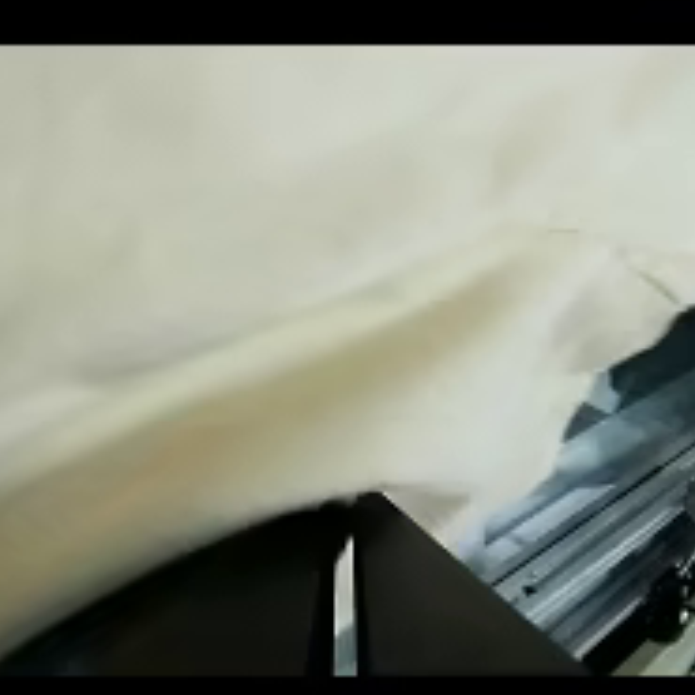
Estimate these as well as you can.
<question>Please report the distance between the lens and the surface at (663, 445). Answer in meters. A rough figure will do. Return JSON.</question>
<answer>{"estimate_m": 0.46}</answer>
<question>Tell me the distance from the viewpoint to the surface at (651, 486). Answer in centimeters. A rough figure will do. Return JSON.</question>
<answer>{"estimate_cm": 47}</answer>
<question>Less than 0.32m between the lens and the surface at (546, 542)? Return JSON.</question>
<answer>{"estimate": false}</answer>
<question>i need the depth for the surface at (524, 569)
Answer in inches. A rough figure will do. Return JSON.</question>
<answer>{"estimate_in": 16}</answer>
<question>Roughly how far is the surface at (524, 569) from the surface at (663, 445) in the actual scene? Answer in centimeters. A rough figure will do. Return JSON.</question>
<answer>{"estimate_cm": 11}</answer>
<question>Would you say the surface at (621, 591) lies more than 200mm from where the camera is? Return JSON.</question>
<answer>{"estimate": true}</answer>
